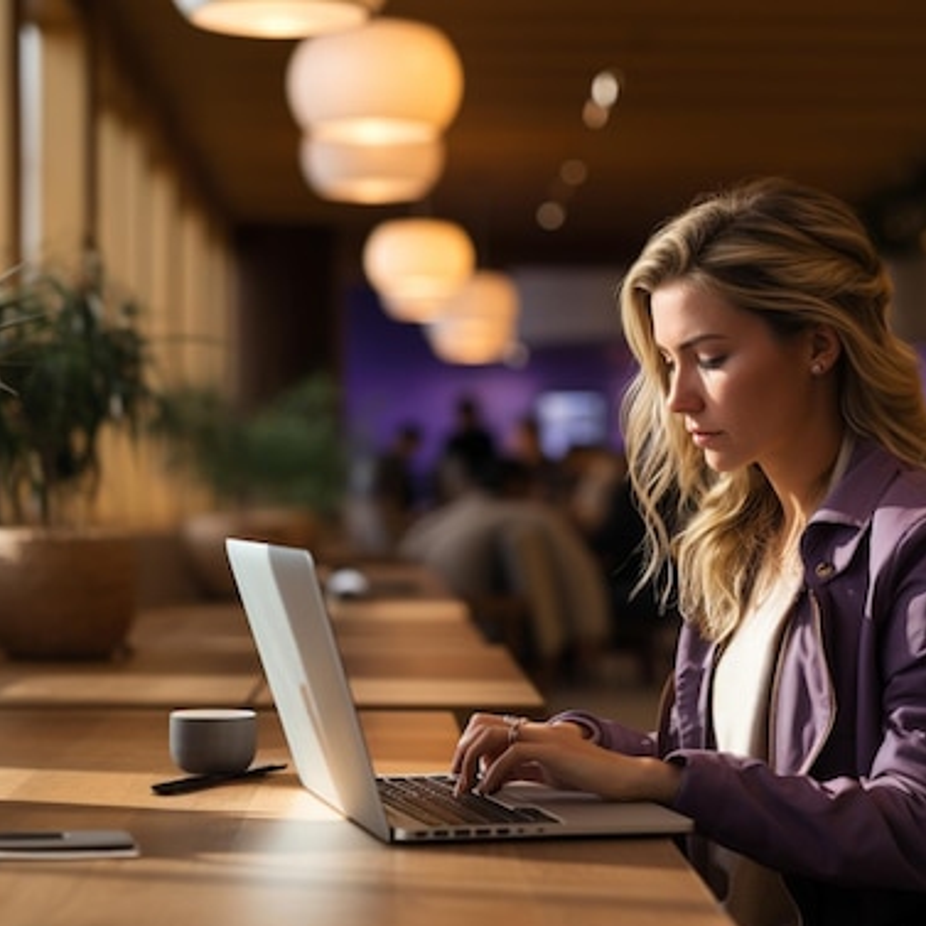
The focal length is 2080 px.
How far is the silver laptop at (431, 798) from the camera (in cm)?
177.2
